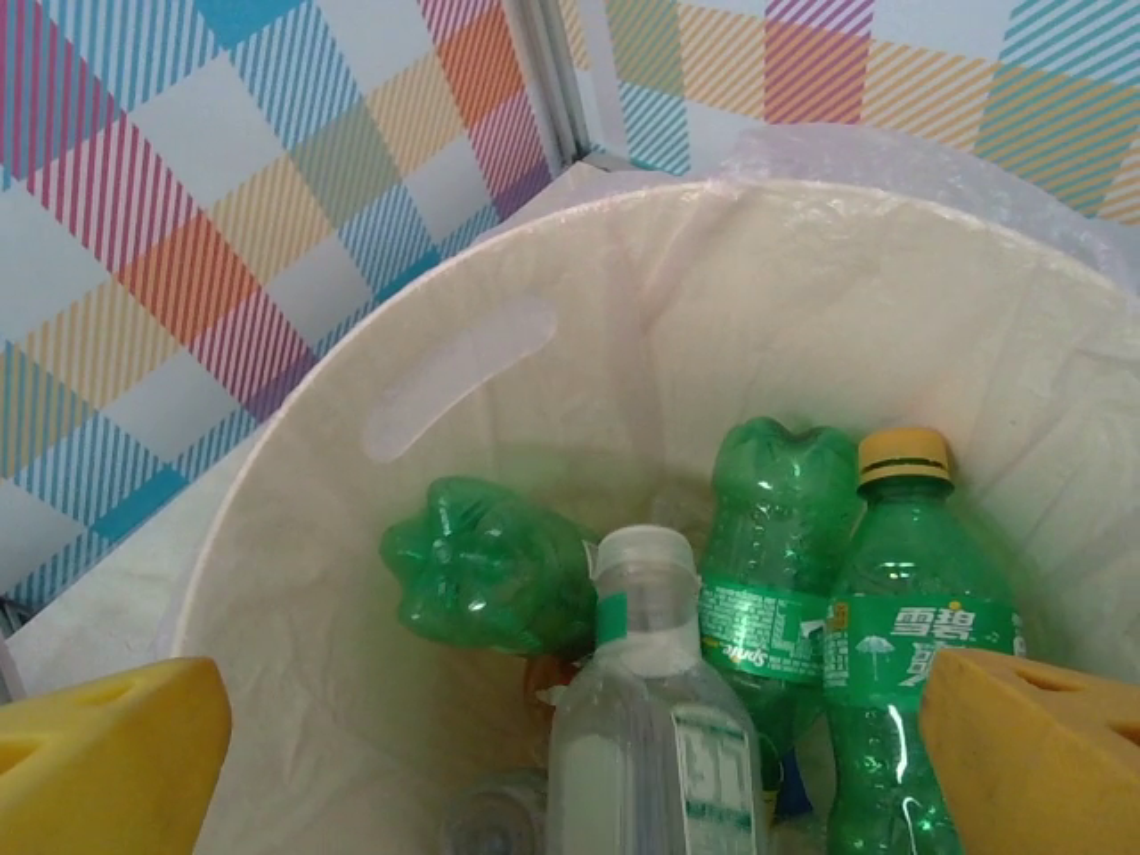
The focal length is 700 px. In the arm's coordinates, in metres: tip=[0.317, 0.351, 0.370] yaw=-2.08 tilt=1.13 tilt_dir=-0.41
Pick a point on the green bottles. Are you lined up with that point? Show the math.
Green bottles: at (784, 537)
Where the gripper would land if lowered vertically: (671, 845)
Offset right in the image ≈ 0.053 m
Offset up in the image ≈ 0.103 m
Image right, in the arm's axes = (cos(yaw), sin(yaw)) = (cos(-2.08), sin(-2.08)) = (-0.487, -0.873)
Image up, in the arm's axes = (-sin(yaw), cos(yaw)) = (0.873, -0.487)
Move = offset right · image right + offset up · image up = 0.053 · (-0.487, -0.873) + 0.103 · (0.873, -0.487) = (0.064, -0.096) m
Goal = tip + move = (0.317, 0.351) + (0.064, -0.096) = (0.381, 0.255) m
Distance to move = √(0.064² + (-0.096)²) = 0.115 m
Lined up (within 0.02 m)? 0.115 ≥ 0.02, so no
